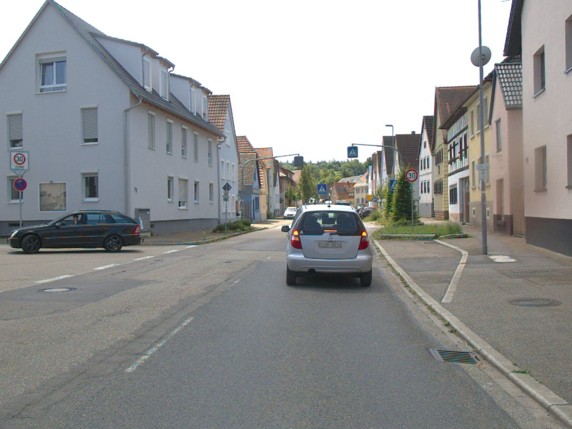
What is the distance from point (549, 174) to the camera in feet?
57.2

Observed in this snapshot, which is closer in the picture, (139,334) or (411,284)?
(139,334)

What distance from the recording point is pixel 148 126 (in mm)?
30605

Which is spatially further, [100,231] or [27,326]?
[100,231]

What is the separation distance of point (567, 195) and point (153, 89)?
76.8ft

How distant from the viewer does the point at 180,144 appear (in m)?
35.5

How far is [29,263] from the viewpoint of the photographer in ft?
54.1

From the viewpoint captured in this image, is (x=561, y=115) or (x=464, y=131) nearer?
(x=561, y=115)

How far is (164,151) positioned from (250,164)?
28.0 m

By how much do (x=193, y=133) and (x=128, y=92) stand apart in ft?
33.1

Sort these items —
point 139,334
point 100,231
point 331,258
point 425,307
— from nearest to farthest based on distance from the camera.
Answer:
1. point 139,334
2. point 425,307
3. point 331,258
4. point 100,231

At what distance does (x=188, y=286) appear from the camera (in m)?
11.7

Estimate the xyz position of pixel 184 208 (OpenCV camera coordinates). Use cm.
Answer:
(-613, -33, 3581)

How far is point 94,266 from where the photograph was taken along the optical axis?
52.6 ft

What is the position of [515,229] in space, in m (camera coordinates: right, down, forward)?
(9.60, 0.60, 25.36)

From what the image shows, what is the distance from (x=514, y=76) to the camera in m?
26.6

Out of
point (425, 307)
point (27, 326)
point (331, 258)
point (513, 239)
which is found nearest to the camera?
point (27, 326)

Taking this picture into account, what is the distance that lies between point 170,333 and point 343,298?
4130mm

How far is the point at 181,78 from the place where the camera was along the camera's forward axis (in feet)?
126

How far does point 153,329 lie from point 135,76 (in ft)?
82.0

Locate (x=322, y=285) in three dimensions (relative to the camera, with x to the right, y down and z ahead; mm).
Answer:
(733, 1375, 12193)

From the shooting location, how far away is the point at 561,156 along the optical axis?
16190 mm

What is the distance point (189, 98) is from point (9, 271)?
25378 millimetres
